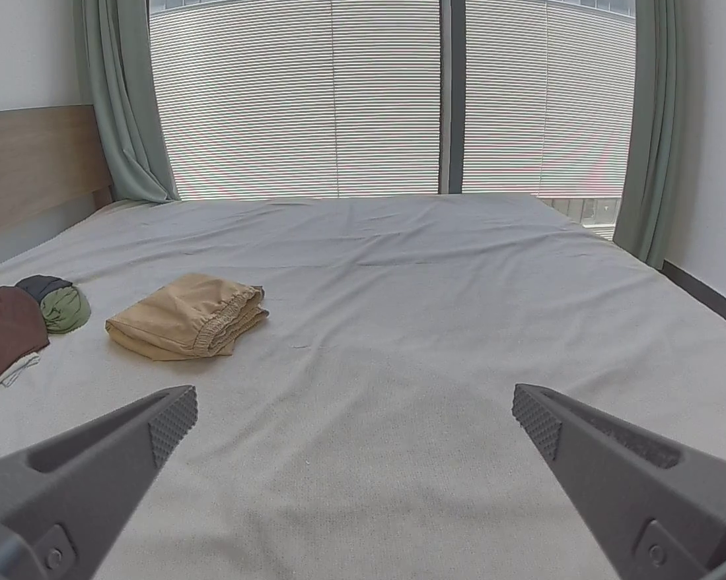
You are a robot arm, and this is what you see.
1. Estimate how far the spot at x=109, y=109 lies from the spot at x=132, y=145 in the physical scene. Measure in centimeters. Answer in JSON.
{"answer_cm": 19.5}
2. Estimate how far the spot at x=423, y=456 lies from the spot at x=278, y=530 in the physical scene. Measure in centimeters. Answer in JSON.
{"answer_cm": 17.4}
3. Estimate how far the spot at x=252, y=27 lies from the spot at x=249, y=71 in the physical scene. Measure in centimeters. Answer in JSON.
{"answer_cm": 20.4}
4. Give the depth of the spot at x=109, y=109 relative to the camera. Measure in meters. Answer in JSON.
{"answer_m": 1.118}
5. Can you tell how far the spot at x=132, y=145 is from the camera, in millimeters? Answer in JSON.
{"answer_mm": 1231}
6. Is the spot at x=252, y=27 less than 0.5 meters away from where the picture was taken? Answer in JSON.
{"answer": false}
